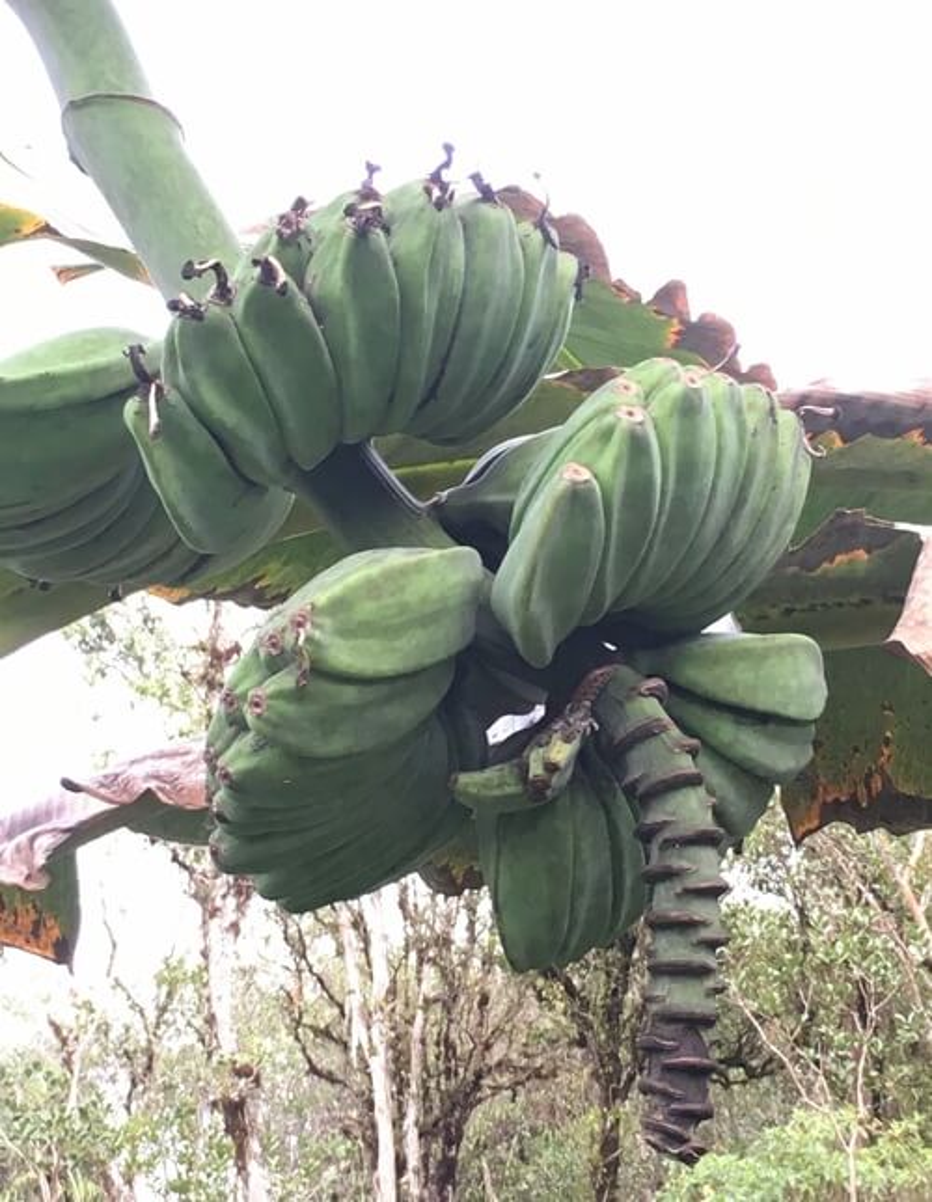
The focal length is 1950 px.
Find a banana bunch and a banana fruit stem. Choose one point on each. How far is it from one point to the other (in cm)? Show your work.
Banana bunch: pixel (351, 341), depth: about 111.4 cm
Banana fruit stem: pixel (673, 904), depth: about 97.3 cm
Gap across the image: about 34.4 cm
Depth gap = 111.4 - 97.3 = 14.1 cm
Straight-line distance = sqrt(gap across the image^2 + depth gap^2) = sqrt(34.4^2 + 14.1^2) = 37.2 cm
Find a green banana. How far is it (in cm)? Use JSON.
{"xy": [476, 315], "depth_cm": 117.7}
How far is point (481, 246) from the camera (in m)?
1.168
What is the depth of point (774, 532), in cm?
116.5
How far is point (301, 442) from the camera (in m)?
1.137
